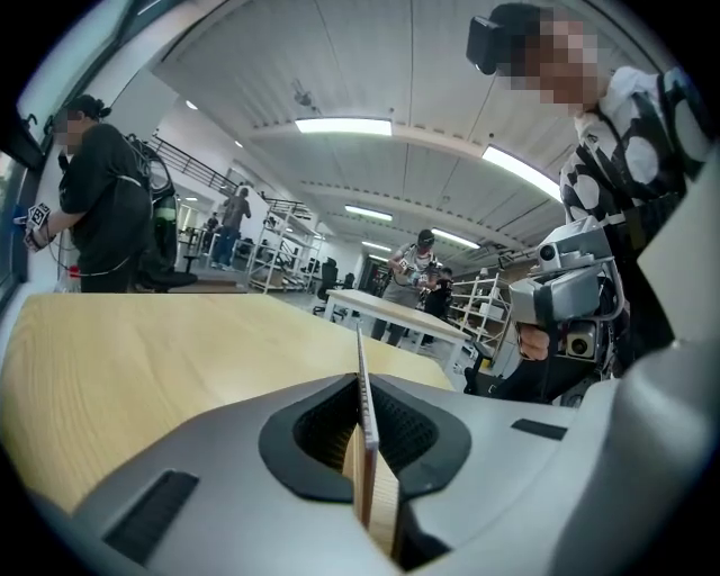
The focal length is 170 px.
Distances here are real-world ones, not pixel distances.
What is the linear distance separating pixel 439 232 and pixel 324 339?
3984 mm

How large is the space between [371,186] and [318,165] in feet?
3.755

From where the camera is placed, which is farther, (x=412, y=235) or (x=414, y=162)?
(x=412, y=235)

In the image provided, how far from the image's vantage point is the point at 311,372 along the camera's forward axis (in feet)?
0.773

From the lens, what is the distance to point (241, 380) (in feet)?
0.521

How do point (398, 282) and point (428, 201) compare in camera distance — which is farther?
point (428, 201)

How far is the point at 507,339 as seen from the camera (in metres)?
2.367

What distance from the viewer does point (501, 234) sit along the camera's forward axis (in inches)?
120.93

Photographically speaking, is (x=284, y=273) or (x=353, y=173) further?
(x=284, y=273)

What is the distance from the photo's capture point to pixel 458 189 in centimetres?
237.4

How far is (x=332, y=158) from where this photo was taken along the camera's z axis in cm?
255.1

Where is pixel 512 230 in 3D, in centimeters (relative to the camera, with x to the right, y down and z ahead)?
(321.7, -129.8, 272.9)

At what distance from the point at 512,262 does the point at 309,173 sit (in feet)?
16.833

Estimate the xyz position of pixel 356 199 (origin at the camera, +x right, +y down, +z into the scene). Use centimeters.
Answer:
(-5.9, -216.7, 370.0)

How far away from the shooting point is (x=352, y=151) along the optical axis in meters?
2.274

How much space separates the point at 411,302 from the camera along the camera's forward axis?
1.987 m

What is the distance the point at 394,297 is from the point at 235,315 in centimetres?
184.9
